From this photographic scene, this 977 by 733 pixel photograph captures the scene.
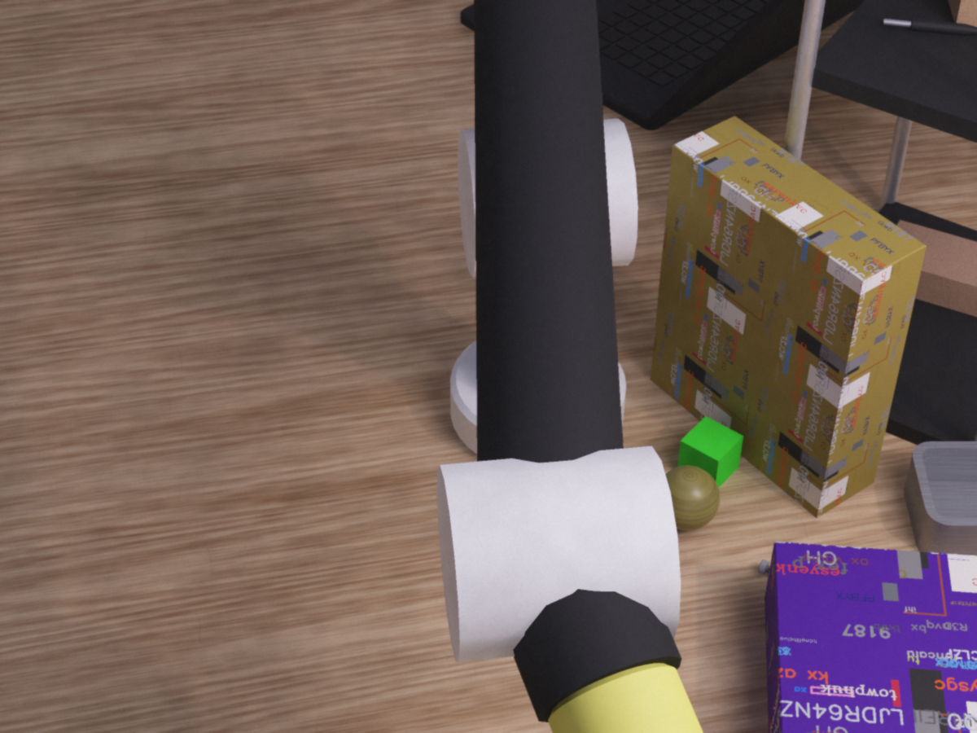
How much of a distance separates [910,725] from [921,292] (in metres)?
0.427

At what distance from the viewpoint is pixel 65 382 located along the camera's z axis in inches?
51.48

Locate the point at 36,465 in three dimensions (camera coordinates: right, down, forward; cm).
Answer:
(-31.1, 6.8, 124.7)

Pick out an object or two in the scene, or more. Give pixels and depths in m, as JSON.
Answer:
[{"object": "cube", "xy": [711, 449], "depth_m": 1.221}]

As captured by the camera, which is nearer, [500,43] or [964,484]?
[500,43]

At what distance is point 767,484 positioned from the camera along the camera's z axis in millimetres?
1240

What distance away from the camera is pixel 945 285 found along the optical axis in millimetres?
1342

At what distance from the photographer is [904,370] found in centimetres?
130.4

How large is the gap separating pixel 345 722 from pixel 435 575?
0.417 feet

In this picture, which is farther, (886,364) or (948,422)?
(948,422)

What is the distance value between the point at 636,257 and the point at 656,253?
17 mm

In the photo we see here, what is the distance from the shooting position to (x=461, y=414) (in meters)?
1.246

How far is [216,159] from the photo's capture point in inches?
59.30

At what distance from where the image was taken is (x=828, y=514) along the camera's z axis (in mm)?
1220

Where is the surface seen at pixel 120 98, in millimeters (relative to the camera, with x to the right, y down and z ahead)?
(-319, -232, 1570)

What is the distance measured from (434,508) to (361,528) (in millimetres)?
52

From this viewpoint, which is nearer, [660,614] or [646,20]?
[660,614]

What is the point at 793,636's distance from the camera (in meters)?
1.073
